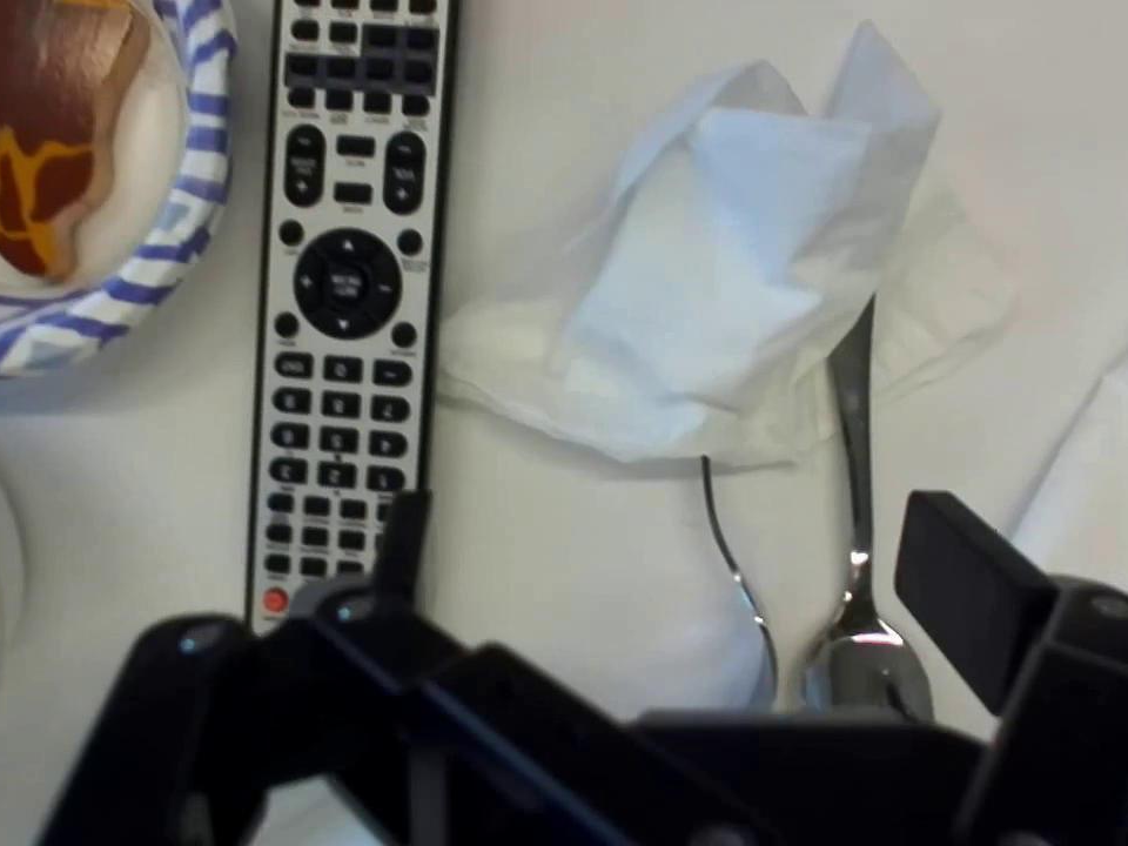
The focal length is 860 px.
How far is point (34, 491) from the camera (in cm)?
27.0
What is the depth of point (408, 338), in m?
0.24
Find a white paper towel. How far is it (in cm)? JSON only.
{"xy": [650, 348], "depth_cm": 22.7}
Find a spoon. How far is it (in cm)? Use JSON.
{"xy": [864, 671], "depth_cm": 24.3}
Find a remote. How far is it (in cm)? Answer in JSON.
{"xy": [362, 74], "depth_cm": 23.4}
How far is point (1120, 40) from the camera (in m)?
0.24
